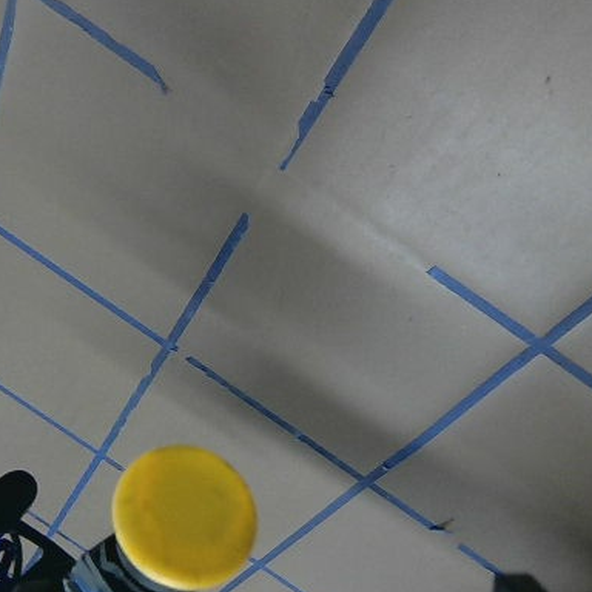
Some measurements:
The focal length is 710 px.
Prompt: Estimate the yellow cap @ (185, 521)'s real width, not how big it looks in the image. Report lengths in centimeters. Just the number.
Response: 5.5

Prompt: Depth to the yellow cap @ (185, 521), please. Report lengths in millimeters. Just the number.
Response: 268

